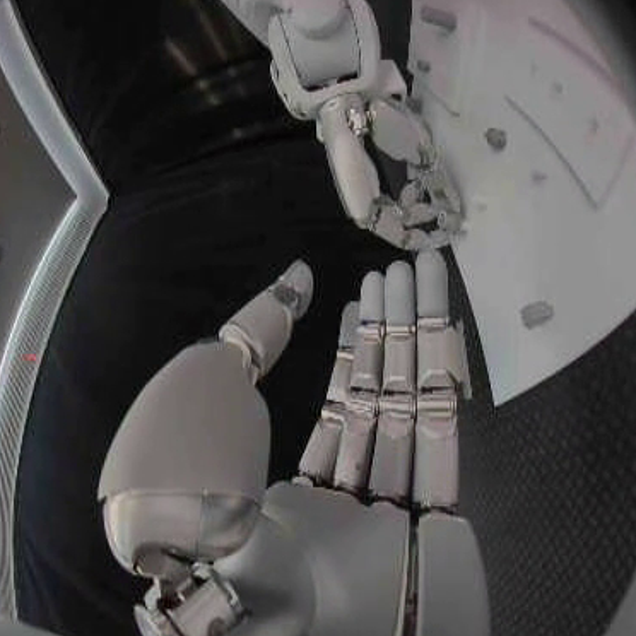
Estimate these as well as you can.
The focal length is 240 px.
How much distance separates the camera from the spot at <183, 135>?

~107.4 centimeters

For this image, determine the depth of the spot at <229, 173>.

~115.5 centimeters

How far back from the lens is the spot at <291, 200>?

~99.7 centimeters

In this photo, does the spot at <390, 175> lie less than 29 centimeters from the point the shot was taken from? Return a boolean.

False

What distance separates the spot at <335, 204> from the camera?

~96.5 centimeters

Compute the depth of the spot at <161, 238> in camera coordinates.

~96.4 centimeters

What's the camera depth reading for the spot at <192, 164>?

~122.7 centimeters

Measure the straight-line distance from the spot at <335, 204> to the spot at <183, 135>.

~95.5 centimeters

